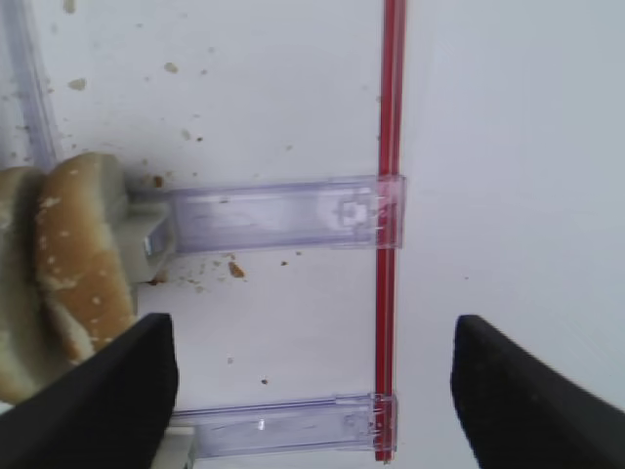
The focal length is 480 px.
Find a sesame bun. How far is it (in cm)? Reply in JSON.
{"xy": [83, 200], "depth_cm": 16.0}
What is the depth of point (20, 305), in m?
0.15
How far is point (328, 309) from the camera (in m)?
0.26
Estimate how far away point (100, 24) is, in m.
0.21
